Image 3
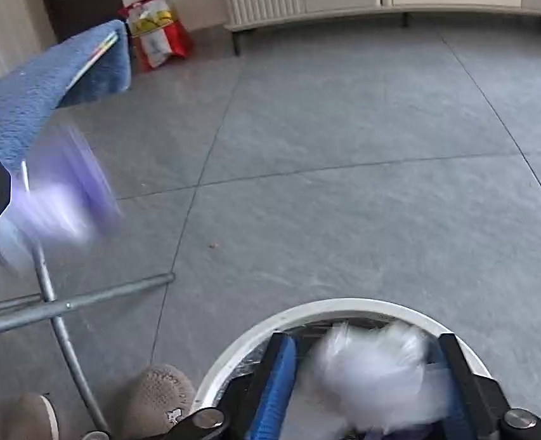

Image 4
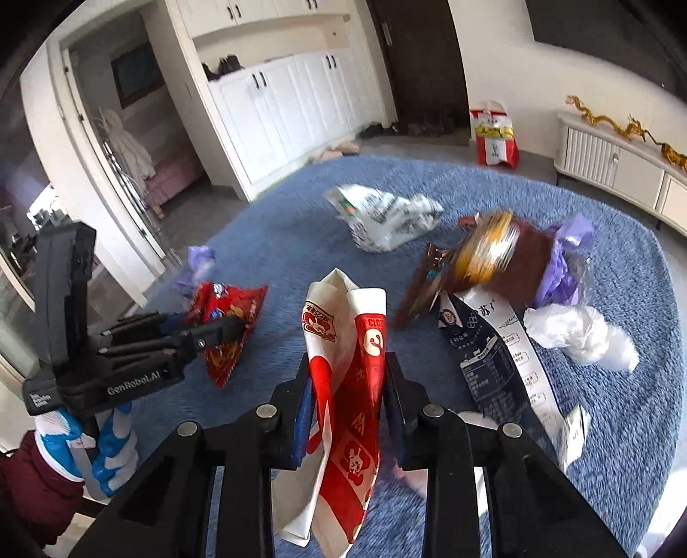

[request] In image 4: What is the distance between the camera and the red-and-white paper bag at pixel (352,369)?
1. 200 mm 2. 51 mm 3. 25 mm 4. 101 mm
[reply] 4
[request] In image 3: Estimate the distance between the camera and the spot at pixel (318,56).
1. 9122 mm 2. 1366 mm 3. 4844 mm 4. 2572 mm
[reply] 2
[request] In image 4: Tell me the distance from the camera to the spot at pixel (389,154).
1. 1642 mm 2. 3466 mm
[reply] 1
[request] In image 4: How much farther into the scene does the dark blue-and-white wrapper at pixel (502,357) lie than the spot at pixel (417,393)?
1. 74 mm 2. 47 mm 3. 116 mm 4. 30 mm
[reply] 4
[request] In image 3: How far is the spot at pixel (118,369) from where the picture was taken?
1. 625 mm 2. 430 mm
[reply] 1
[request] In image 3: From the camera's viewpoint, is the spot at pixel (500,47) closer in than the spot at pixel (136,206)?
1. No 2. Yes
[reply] 1
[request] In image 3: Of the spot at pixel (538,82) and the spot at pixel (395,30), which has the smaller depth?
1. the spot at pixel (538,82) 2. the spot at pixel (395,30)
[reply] 1
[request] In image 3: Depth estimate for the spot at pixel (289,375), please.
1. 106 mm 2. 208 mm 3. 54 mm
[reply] 1
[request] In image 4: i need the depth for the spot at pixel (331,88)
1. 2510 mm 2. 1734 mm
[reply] 2
